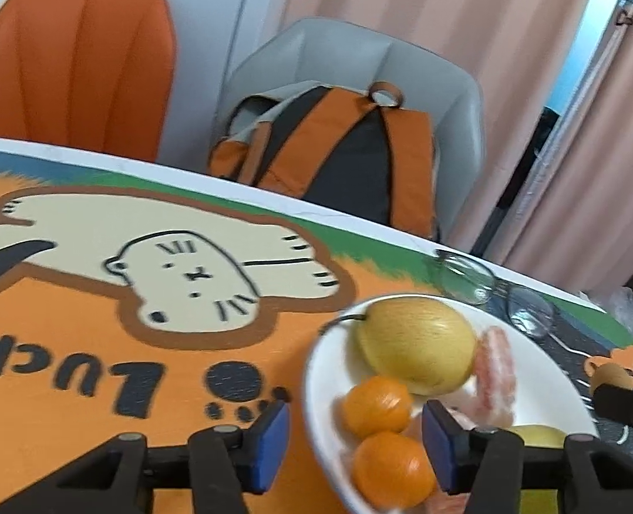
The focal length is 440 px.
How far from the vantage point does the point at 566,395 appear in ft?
0.873

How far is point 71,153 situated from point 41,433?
337 mm

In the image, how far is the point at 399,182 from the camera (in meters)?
0.645

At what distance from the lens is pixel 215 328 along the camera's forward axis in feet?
0.941

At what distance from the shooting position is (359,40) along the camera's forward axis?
755mm

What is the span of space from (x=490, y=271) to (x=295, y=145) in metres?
0.364

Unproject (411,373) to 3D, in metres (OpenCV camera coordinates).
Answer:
(0.055, 0.068, 0.244)

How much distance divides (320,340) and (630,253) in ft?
6.497

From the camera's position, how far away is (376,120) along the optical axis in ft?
2.249

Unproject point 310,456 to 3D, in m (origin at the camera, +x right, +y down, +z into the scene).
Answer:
(-0.005, 0.111, 0.227)

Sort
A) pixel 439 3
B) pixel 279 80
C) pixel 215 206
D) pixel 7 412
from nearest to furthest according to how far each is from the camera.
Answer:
pixel 7 412 → pixel 215 206 → pixel 279 80 → pixel 439 3

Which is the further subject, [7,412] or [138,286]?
[138,286]

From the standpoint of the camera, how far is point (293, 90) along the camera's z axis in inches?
28.33

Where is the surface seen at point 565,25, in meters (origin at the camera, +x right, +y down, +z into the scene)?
(0.814, -0.824, 1.161)

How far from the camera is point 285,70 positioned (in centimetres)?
73.5

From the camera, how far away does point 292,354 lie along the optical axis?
286 mm

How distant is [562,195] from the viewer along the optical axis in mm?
1482

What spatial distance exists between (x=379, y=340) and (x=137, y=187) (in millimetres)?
283

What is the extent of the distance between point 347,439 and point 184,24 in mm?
955

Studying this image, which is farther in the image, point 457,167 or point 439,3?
point 439,3

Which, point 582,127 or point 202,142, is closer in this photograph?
point 202,142

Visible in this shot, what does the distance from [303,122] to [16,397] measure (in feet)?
1.852

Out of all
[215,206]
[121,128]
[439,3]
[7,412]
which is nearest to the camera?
[7,412]
